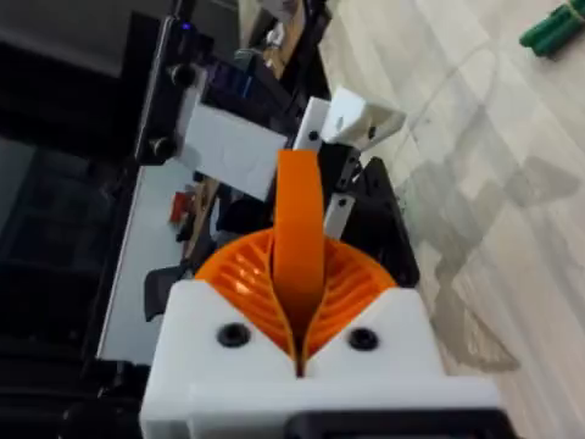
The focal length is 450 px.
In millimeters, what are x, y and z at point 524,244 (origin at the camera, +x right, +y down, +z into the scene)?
(188, 20, 363)

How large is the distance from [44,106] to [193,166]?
119.64 inches

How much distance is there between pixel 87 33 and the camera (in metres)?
3.061

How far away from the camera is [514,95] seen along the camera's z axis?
1.338ft

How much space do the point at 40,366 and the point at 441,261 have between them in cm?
173.5

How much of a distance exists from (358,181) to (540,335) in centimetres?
32.7

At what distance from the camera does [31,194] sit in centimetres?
367.2

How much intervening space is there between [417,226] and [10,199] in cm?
393.6

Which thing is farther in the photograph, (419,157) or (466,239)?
(419,157)

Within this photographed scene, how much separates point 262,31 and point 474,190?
5.625 ft

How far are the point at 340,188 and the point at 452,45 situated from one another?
268mm

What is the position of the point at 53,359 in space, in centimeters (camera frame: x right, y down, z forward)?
(-93.6, 54.6, 174.3)

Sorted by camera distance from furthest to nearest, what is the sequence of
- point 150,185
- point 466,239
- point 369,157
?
point 150,185 > point 369,157 > point 466,239

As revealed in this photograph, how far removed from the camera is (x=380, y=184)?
563 millimetres

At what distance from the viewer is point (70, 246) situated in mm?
3632

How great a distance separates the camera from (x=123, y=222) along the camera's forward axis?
259.1 cm

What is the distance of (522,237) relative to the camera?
14.46 inches

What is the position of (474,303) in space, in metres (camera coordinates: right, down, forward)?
(0.161, 0.074, 0.398)

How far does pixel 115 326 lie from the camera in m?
2.165

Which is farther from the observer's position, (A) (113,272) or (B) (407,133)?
(A) (113,272)

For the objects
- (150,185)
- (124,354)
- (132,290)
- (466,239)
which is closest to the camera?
(466,239)

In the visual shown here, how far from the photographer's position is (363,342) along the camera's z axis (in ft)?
0.418

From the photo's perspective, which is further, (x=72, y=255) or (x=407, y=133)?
(x=72, y=255)
